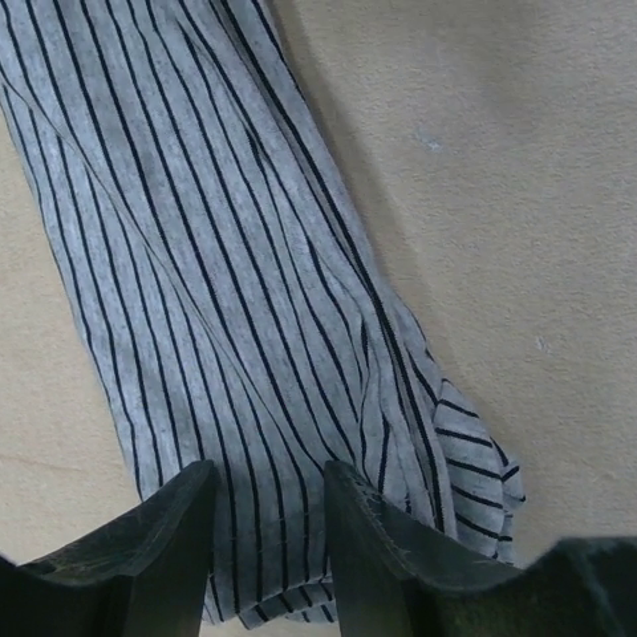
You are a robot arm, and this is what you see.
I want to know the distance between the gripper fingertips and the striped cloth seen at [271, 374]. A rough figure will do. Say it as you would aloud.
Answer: twenty-four millimetres
